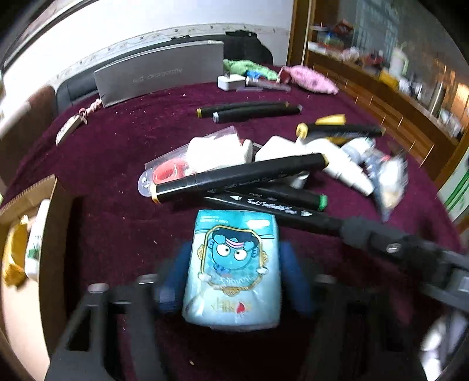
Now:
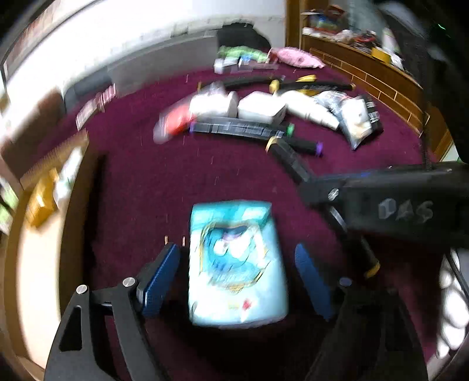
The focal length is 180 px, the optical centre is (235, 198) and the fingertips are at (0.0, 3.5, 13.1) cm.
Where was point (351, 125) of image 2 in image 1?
[386, 194]
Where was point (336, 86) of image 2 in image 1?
[368, 132]
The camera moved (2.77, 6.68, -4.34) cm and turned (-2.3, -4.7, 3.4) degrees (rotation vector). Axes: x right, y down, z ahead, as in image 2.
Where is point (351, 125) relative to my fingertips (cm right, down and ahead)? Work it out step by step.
In image 1: (386, 194)
Lens distortion: too large to triangulate
Depth ≈ 16.8 cm
Right of the camera ≈ 13.8 cm
Down from the camera ≈ -8.6 cm
Offset = (right, down, depth) − fingertips = (13.8, -8.6, 16.8) − (0.0, 3.5, 13.1) = (13.8, -12.1, 3.7) cm
Would the fingertips close on that exact spot? no
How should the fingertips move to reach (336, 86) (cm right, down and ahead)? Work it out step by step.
In image 1: (368, 132)
Lens distortion: too large to triangulate
Depth ≈ 20.3 cm
Right of the camera ≈ 15.4 cm
Down from the camera ≈ -17.0 cm
Offset = (right, down, depth) − fingertips = (15.4, -17.0, 20.3) − (0.0, 3.5, 13.1) = (15.4, -20.5, 7.2) cm
Would the fingertips close on that exact spot? no
